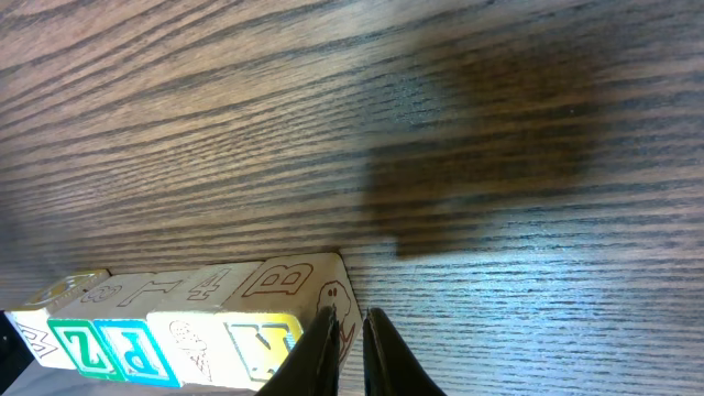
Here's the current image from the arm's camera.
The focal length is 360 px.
Q1. Is the camera more than 4 cm away from the spot at (672, 233)?
A1. yes

Q2. Can you tell me which is farther away, the spot at (494, 23) or the spot at (267, 180)?
A2. spot at (267, 180)

Q3. How far off is the spot at (627, 233) from whoever took this picture? In centimeters, please.
A3. 8.5

